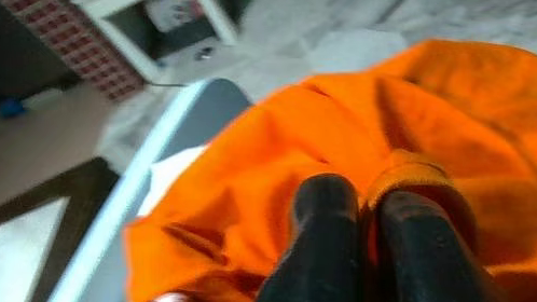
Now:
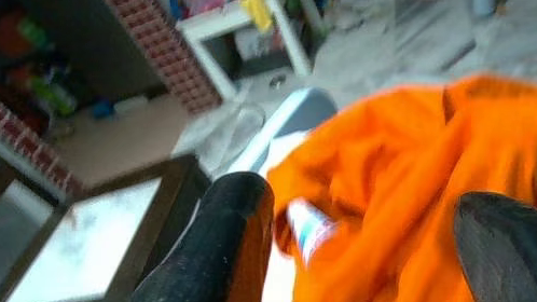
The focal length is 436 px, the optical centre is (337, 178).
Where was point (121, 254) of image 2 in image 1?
[26, 297]
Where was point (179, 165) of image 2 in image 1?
[84, 179]
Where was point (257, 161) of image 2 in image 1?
[139, 194]
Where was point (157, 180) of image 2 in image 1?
[63, 198]
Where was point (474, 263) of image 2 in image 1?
on the gripper
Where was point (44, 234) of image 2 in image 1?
out of view
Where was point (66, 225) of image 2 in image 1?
out of view
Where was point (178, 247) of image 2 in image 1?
on the gripper
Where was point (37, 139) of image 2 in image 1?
out of view
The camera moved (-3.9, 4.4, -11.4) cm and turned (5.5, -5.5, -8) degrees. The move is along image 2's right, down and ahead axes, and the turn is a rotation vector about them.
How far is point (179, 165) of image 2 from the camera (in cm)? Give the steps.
Same point in image 1: (84, 179)
Lens distortion: small
Corrected for the turn = (84, 179) rotated by (-5.5, 5.5, 8) degrees = (136, 189)
Disparity in x = 136 - 179 = -43 px
Pixels from centre = 136 - 337 = -201 px
Depth = (focal length × move right - pixels from centre × move ahead) / disparity = (436 × (-3.9) - (-201) × (-11.4)) / (-43) = (-1700.4 - 2291.4) / (-43) = -3991.8 / (-43) = 92.8 cm
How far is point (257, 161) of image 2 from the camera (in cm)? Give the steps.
Same point in image 1: (139, 194)
Lens distortion: small
Corrected for the turn = (139, 194) rotated by (-5.5, 5.5, 8) degrees = (183, 211)
Disparity in x = 183 - 257 = -74 px
Pixels from centre = 183 - 337 = -154 px
Depth = (focal length × move right - pixels from centre × move ahead) / disparity = (436 × (-3.9) - (-154) × (-11.4)) / (-74) = (-1700.4 - 1755.6) / (-74) = -3456 / (-74) = 46.7 cm
